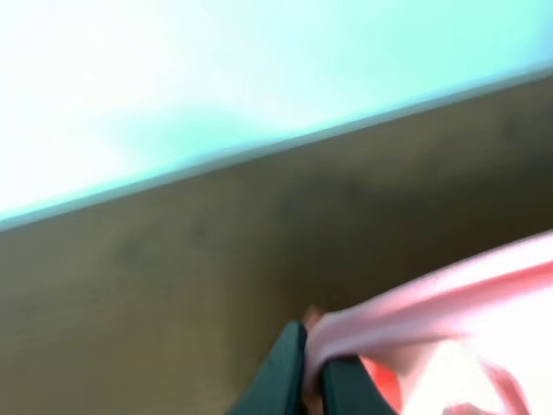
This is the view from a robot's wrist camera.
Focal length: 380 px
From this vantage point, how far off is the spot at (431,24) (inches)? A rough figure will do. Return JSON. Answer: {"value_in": 17}
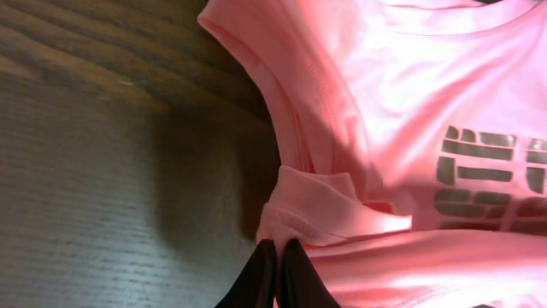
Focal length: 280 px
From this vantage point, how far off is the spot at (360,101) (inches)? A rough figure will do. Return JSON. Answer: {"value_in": 7}
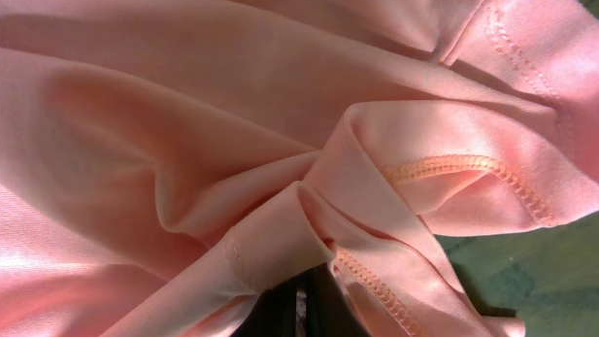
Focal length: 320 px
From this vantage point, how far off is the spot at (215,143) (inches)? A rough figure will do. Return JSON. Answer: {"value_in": 4}
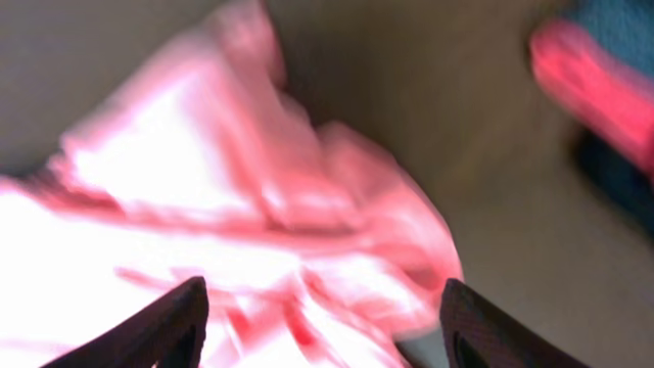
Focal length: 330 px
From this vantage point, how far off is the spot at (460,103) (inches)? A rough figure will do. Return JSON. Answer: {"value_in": 7}
